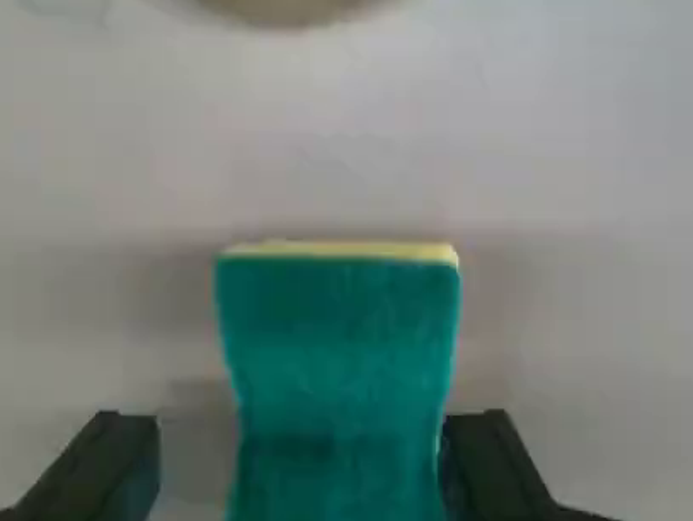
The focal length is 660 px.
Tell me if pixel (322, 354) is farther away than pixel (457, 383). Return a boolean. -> false
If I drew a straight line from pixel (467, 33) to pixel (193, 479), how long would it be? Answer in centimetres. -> It comes to 17.0 cm.
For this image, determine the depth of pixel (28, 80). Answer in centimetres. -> It's 20.4 cm away.
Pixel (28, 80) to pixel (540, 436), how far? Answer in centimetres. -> About 20.0 cm apart.
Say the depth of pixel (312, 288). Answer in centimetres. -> 18.1 cm from the camera.
